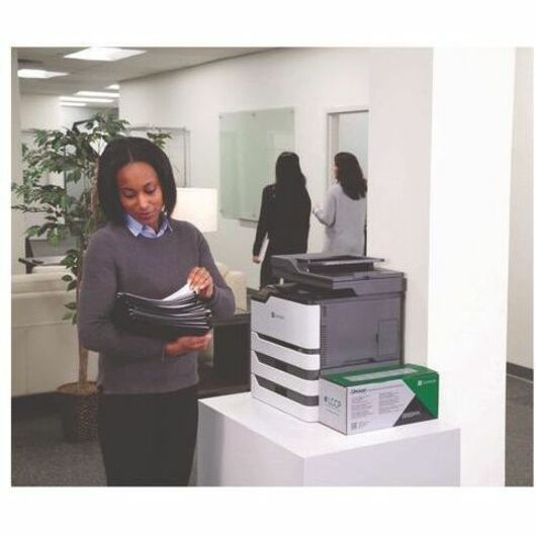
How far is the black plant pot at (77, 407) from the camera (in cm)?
359.0
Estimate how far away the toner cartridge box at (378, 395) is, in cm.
194.3
